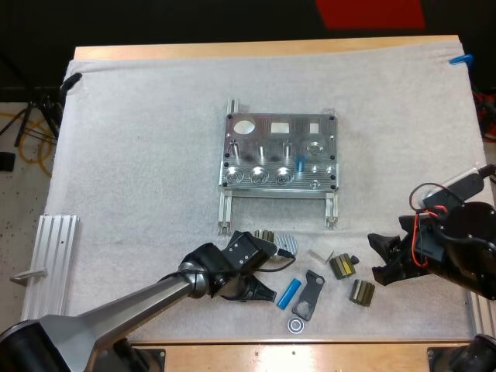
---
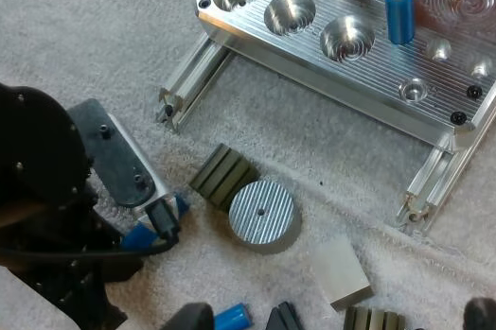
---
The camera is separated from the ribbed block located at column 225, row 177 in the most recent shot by 43.0 centimetres.
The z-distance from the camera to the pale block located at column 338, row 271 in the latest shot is 38.6 centimetres.
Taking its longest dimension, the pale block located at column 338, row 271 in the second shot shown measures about 4.6 centimetres.
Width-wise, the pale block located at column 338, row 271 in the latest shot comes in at 3.1 centimetres.
